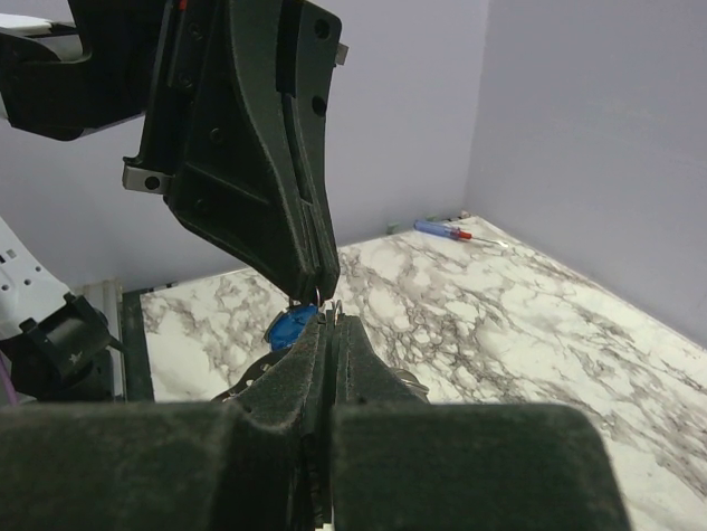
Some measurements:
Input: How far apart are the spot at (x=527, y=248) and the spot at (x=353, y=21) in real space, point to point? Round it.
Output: Close to 52 centimetres.
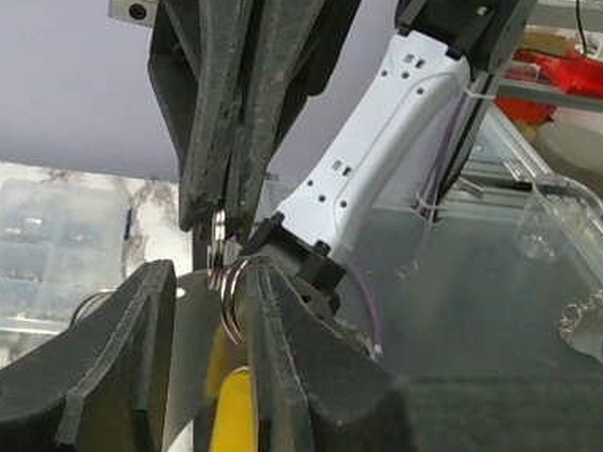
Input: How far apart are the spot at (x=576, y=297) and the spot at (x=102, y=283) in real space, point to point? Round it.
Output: Close to 58 centimetres.
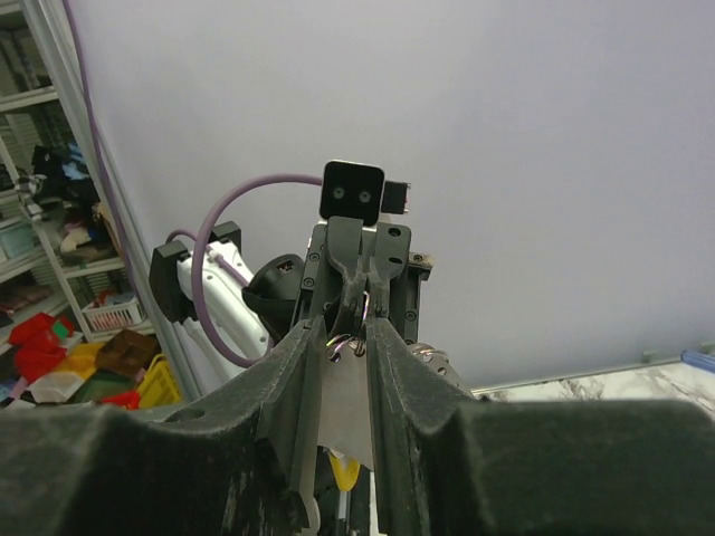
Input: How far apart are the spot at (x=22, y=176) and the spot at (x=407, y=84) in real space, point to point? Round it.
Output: Close to 231 centimetres.
